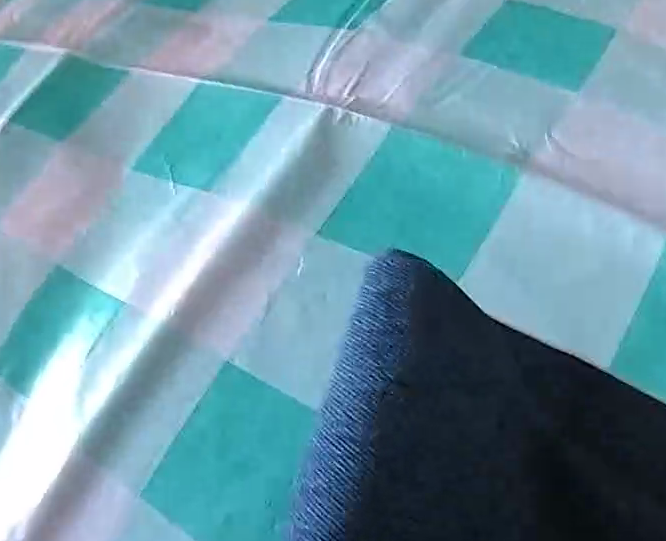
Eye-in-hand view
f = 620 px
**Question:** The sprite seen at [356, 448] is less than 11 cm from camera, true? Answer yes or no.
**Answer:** not found

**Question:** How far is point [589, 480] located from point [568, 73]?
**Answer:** roughly 18.2 cm

